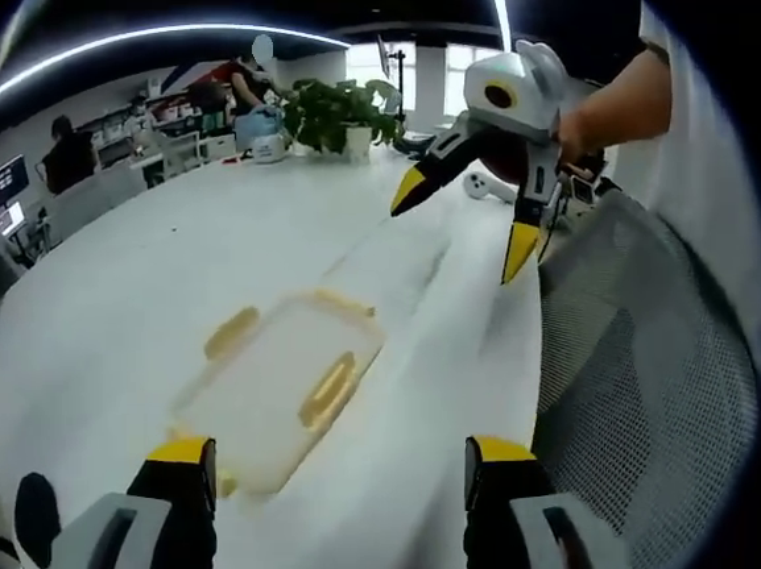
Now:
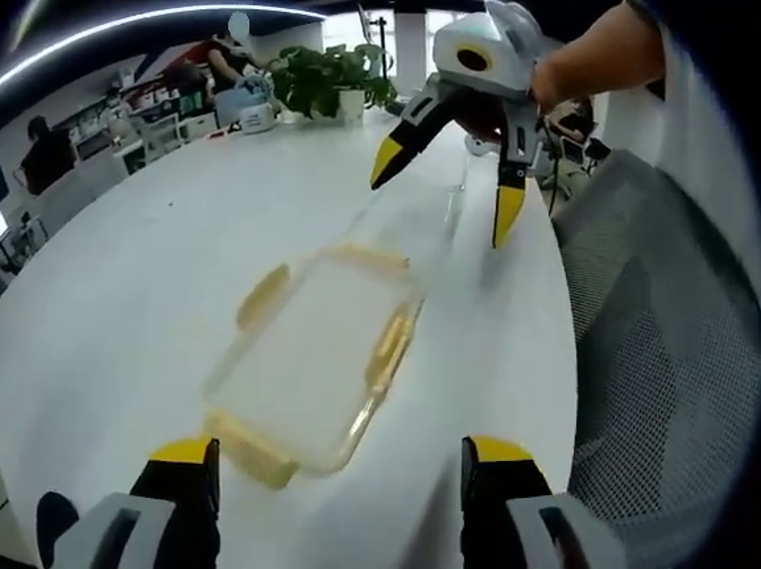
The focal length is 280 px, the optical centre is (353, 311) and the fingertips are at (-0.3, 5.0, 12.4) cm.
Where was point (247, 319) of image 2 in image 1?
[215, 351]
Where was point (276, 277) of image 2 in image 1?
[243, 317]
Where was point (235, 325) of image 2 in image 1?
[204, 355]
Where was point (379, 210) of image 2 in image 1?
[361, 254]
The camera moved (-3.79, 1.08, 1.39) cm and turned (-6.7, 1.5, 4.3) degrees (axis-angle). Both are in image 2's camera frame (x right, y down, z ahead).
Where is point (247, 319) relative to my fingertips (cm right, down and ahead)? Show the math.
In image 1: (215, 351)
Lens distortion: too large to triangulate
Depth: about 19.0 cm
Right of the camera: about -7.6 cm
Down from the camera: about 0.6 cm
Offset = (right, down, depth) - fingertips = (-7.6, 0.6, 19.0) - (-0.3, 5.0, 12.4) = (-7.3, -4.4, 6.6) cm
Between the fingers? no
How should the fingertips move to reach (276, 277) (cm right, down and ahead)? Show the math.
In image 1: (243, 317)
Lens distortion: small
Without the rotation = (243, 317) rotated by (6.7, -1.5, -4.3) degrees = (234, 293)
Disparity in x = 234 - 276 = -42 px
Pixels from centre = 234 - 353 = -119 px
Depth = (focal length * move right - pixels from centre * move ahead) / disparity = (280 * (-3.79) - (-119) * 1.39) / (-42) = (-1061.2 - (-165.41)) / (-42) = -895.79 / (-42) = 21.3 cm
Right of the camera: about -6.1 cm
Down from the camera: about -2.7 cm
Offset = (right, down, depth) - fingertips = (-6.1, -2.7, 21.3) - (-0.3, 5.0, 12.4) = (-5.8, -7.7, 8.9) cm
Between the fingers? no
